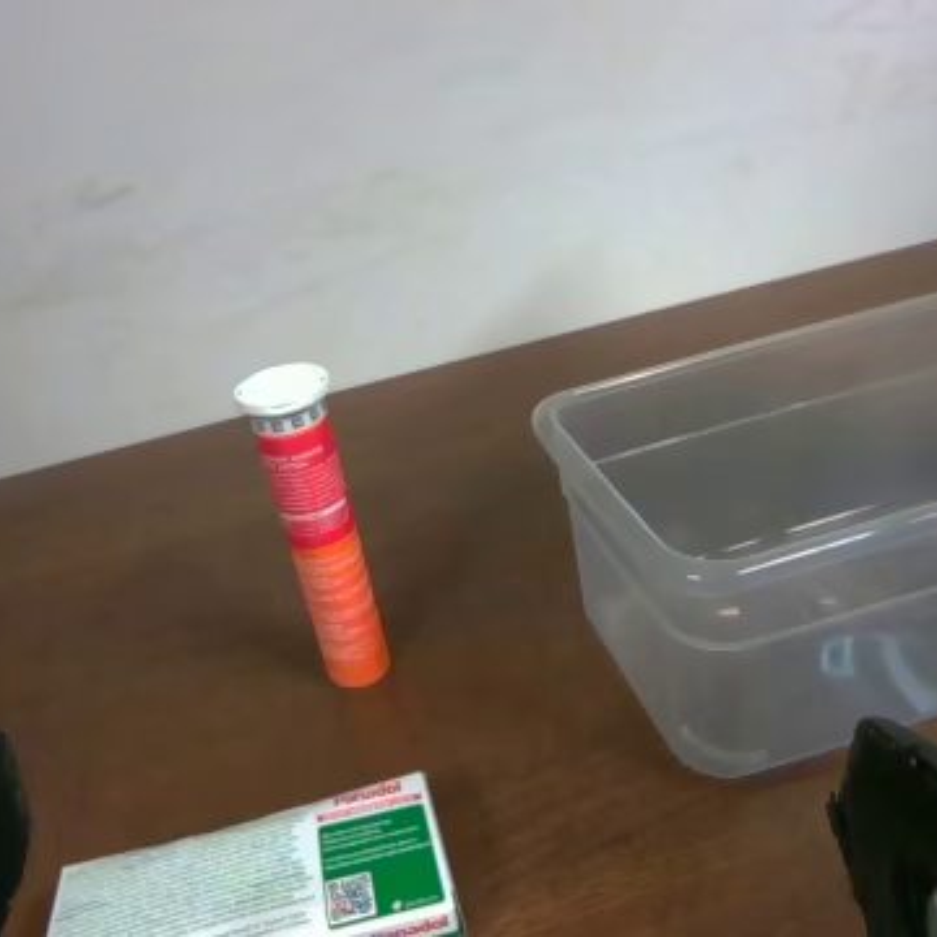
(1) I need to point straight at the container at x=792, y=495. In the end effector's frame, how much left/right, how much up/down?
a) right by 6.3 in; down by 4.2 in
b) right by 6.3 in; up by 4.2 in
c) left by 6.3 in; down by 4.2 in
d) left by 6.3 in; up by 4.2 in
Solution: a) right by 6.3 in; down by 4.2 in
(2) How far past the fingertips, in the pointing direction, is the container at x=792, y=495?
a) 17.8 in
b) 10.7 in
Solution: b) 10.7 in
